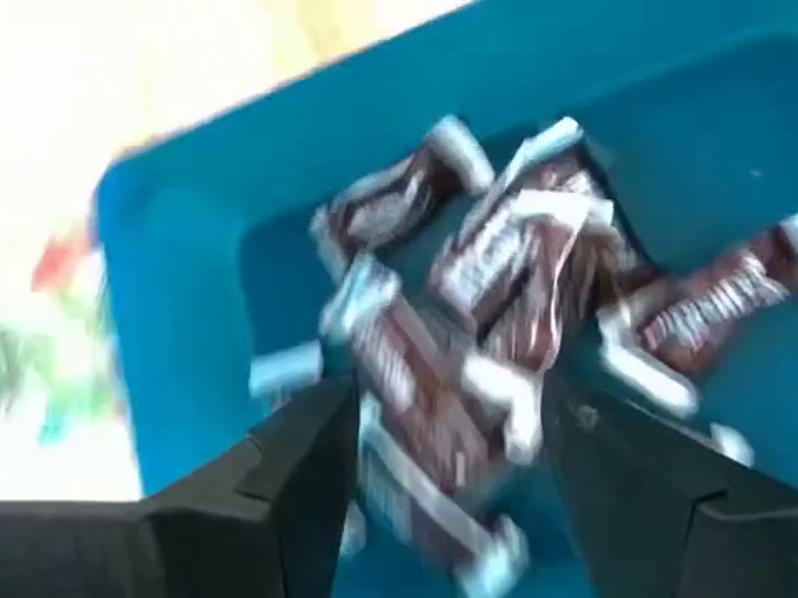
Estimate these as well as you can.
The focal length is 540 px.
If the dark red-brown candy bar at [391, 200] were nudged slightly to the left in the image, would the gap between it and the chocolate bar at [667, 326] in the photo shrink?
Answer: no
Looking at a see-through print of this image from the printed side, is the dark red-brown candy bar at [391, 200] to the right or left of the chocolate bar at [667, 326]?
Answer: left
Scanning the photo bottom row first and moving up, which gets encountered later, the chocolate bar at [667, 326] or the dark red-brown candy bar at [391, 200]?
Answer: the dark red-brown candy bar
